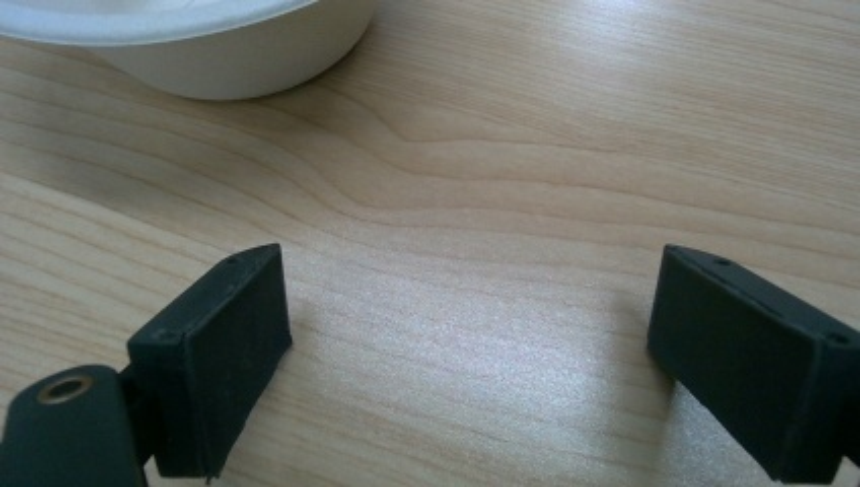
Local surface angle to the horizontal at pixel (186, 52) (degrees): 63
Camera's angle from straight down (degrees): 27
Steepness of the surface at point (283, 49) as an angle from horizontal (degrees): 65
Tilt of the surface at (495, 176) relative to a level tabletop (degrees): 0
